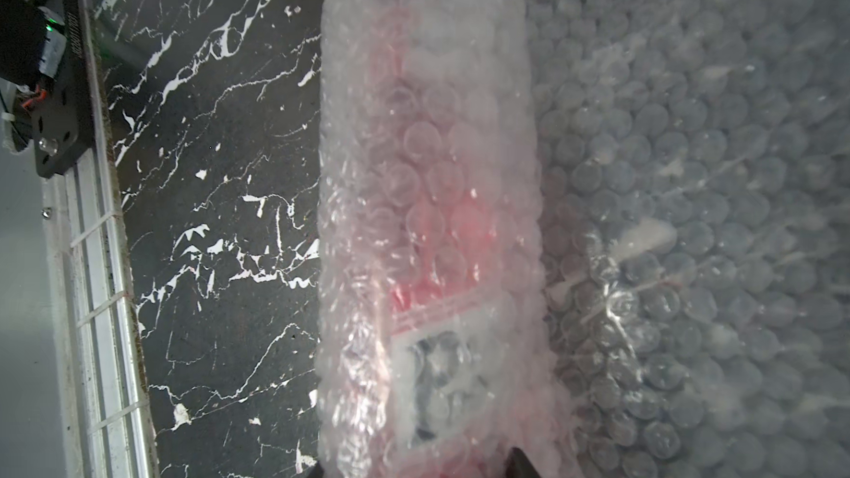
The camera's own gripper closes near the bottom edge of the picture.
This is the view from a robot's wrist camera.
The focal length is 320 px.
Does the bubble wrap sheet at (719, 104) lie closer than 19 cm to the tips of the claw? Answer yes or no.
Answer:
yes
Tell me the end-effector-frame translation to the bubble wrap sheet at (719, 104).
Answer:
9.4 cm right, 9.0 cm up and 5.6 cm forward
